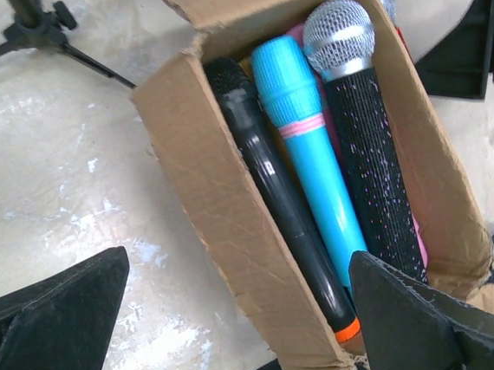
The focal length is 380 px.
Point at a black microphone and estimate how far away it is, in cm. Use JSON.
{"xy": [234, 89], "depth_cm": 27.9}
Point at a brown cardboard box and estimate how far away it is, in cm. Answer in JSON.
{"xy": [237, 15], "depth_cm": 22.8}
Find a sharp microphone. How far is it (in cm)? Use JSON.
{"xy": [339, 28], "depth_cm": 24.9}
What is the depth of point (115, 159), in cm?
32.9
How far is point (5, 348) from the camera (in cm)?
7.5
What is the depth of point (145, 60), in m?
0.338
